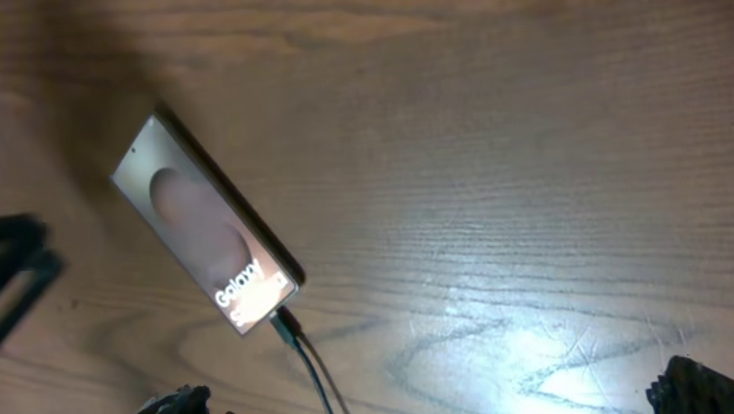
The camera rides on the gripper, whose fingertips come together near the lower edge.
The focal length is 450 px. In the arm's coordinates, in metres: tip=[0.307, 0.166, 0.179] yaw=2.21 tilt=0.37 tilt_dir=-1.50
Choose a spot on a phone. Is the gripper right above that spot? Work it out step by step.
Phone: at (168, 178)
Where the gripper would land: (514, 237)
Gap right in the picture: about -0.247 m
Gap up in the picture: about 0.028 m
Picture right, in the arm's axes = (cos(yaw), sin(yaw)) = (cos(2.21), sin(2.21)) = (-0.597, 0.803)
Picture up, in the arm's axes = (-sin(yaw), cos(yaw)) = (-0.803, -0.597)
Move = gap right * picture right + gap up * picture up = -0.247 * (-0.597, 0.803) + 0.028 * (-0.803, -0.597) = (0.125, -0.215) m
New position = tip + move = (0.307, 0.166) + (0.125, -0.215) = (0.432, -0.049) m
Length of the move = sqrt(0.125^2 + (-0.215)^2) = 0.249 m
Lined up (within 0.02 m)? 0.249 >= 0.02, so no
